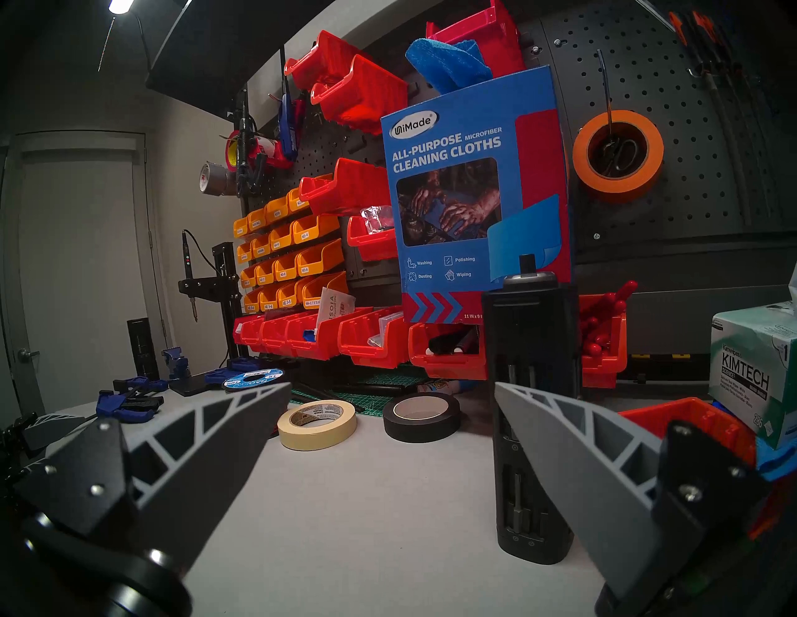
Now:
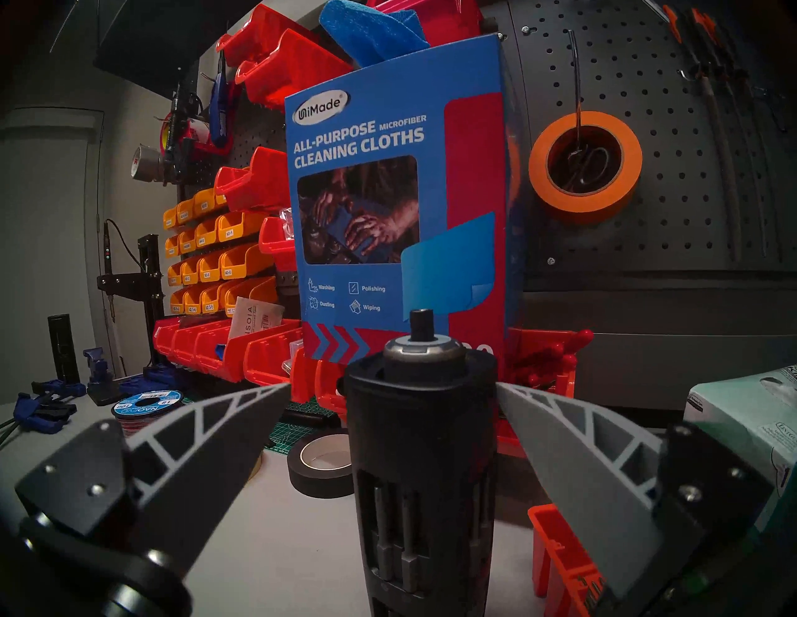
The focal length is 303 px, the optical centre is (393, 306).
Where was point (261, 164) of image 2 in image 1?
[341, 172]
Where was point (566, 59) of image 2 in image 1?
[594, 66]
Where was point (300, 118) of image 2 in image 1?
[397, 134]
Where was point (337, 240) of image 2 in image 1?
[433, 225]
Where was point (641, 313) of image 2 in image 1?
[675, 274]
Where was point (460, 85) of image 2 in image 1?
[526, 104]
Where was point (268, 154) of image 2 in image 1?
[346, 163]
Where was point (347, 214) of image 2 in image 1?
[441, 204]
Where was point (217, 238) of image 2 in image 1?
[292, 241]
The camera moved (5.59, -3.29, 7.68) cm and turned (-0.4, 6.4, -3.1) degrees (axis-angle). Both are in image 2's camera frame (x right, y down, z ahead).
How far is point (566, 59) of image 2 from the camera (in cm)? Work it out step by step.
Match in image 1: (594, 66)
Lens distortion: too large to triangulate
Depth ≈ 30.6 cm
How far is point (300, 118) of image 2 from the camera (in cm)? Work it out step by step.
Match in image 1: (397, 134)
Lens distortion: too large to triangulate
Depth ≈ 23.7 cm
